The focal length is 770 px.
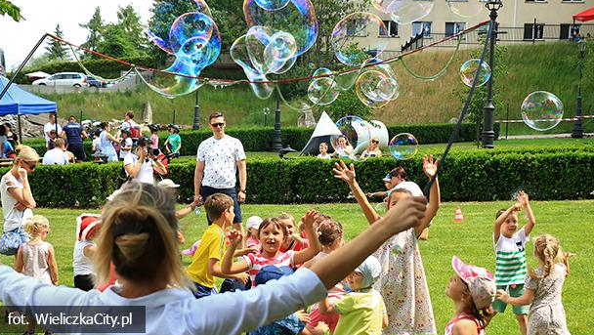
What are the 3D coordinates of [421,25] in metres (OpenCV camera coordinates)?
(8.50, -9.67, 52.38)

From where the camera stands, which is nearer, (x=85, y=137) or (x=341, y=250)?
(x=341, y=250)

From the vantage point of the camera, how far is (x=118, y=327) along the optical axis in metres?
2.02

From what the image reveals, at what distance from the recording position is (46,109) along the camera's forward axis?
21189 mm

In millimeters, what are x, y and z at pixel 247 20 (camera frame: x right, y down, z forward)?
(-708, -2116, 11002)

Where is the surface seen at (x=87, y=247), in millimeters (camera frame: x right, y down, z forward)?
(-1627, 622, 5948)

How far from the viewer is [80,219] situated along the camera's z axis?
20.0ft

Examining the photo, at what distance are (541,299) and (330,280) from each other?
4.05 meters

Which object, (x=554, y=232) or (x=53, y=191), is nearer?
(x=554, y=232)

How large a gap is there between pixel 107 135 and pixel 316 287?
60.0 feet

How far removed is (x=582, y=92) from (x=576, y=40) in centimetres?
362

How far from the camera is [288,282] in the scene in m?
2.07

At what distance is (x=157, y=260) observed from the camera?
208cm

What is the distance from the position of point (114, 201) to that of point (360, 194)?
11.0ft

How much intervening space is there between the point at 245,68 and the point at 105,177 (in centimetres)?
489

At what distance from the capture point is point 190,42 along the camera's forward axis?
1086 cm

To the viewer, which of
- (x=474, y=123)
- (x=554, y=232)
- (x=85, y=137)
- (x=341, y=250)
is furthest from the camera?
(x=474, y=123)

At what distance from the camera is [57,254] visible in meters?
10.4

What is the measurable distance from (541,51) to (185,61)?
35861mm

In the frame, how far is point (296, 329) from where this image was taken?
4.49 m

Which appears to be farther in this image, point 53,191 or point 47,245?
point 53,191

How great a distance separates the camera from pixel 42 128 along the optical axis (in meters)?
39.1

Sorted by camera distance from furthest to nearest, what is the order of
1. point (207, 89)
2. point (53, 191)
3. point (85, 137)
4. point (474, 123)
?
point (207, 89) > point (474, 123) > point (85, 137) > point (53, 191)
